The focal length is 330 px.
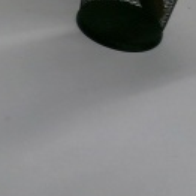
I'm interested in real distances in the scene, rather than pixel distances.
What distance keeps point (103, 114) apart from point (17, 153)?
7.0cm

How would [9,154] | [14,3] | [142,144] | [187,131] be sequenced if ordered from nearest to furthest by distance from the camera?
[9,154] < [142,144] < [187,131] < [14,3]

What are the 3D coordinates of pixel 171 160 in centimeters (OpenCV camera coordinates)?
(4.6, 4.1, 21.1)

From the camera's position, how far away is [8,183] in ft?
0.557

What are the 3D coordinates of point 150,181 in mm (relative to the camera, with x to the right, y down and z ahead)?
(31, 50, 195)

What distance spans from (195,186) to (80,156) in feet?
0.239

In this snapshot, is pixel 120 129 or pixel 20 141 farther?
pixel 120 129

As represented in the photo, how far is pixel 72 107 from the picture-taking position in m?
0.226

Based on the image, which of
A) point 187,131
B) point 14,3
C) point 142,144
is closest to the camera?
point 142,144

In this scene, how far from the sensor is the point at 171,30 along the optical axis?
34.1 centimetres

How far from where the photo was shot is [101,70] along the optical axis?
264 mm

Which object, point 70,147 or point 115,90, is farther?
point 115,90

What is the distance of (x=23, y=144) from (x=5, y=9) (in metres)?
0.158

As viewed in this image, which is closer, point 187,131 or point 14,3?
point 187,131

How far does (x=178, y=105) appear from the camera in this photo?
0.255 meters

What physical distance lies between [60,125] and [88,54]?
8.7 centimetres

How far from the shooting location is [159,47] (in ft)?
1.023

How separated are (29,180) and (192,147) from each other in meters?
0.114

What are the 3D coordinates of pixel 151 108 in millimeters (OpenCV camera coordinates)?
(39, 8, 245)

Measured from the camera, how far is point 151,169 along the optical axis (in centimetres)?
20.2

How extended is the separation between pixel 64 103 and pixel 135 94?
57mm

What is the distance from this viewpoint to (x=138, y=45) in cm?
29.4

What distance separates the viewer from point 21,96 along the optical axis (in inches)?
8.73
